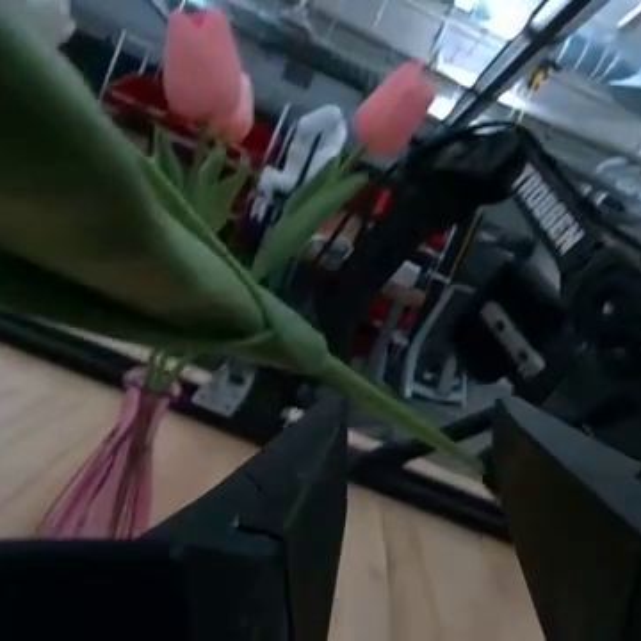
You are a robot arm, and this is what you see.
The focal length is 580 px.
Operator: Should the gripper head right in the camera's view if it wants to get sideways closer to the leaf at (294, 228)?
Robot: no
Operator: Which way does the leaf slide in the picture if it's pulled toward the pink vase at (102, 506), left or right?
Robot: left
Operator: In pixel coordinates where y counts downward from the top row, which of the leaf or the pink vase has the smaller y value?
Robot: the leaf
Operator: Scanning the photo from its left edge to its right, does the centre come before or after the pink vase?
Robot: after
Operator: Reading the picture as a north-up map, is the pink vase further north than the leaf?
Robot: no
